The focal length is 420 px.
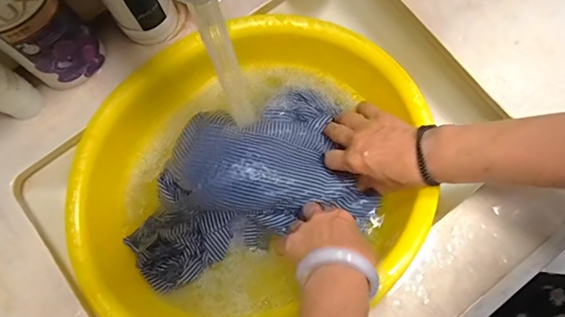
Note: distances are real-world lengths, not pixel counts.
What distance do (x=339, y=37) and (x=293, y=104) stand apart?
9.5cm

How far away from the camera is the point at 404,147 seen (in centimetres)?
39.9

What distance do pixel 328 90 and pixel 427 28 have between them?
0.133m

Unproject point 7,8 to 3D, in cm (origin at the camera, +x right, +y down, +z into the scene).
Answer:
(-21.4, -11.7, 33.0)

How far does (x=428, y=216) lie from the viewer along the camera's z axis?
41.6cm

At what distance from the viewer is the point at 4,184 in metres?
0.436

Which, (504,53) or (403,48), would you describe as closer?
(504,53)

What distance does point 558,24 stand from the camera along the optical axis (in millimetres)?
453

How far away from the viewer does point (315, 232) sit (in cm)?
39.7

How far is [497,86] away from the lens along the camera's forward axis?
1.454ft

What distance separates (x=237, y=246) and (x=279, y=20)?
0.256 metres

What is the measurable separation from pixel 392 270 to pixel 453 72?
0.228 meters

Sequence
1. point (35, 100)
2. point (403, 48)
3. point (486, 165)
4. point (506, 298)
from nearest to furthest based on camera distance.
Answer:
point (486, 165) < point (506, 298) < point (35, 100) < point (403, 48)

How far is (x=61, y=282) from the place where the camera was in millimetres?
414

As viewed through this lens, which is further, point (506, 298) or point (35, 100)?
point (35, 100)

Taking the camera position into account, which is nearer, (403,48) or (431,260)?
(431,260)

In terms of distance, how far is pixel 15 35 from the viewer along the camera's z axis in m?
0.359

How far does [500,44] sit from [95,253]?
479mm

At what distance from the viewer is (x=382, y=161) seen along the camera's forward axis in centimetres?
40.8

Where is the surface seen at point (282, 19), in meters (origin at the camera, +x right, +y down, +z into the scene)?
(0.000, -0.154, 0.468)

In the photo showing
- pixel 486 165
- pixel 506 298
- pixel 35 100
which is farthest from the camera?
pixel 35 100

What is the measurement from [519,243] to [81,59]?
1.555 feet

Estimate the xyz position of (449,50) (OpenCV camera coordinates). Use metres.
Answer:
(0.181, -0.117, 0.458)
